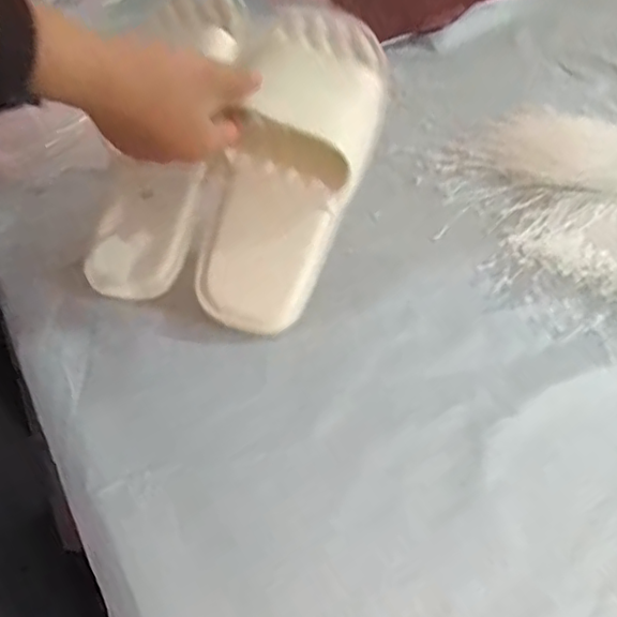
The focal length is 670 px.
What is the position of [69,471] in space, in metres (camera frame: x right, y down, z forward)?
(-0.142, 0.097, 0.384)

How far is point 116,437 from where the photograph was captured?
1.284 ft

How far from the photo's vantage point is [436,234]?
538mm

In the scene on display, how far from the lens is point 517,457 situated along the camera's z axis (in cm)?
38.5

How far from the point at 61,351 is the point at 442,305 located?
266 mm

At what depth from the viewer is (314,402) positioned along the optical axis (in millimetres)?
408

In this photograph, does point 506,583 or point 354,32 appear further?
point 354,32

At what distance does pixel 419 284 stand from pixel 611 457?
0.175 m

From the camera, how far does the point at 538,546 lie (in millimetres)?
344

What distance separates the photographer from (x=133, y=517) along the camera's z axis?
358mm

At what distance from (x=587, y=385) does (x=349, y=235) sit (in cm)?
20.4

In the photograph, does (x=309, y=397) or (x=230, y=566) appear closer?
(x=230, y=566)

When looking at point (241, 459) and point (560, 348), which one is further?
point (560, 348)

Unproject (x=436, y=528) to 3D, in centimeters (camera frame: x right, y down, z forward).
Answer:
(6.7, 11.7, 35.2)

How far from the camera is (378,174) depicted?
58.7 centimetres

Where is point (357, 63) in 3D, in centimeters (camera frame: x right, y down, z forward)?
(3.4, -17.2, 48.9)

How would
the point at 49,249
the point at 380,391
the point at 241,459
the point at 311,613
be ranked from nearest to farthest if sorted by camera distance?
the point at 311,613 < the point at 241,459 < the point at 380,391 < the point at 49,249

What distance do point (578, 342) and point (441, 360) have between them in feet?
0.311

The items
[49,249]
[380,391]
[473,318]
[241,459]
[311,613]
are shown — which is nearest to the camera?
[311,613]

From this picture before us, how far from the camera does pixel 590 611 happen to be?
1.052 ft

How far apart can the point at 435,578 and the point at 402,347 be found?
15.7cm

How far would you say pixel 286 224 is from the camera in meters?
0.460

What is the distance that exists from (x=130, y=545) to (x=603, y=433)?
279 mm
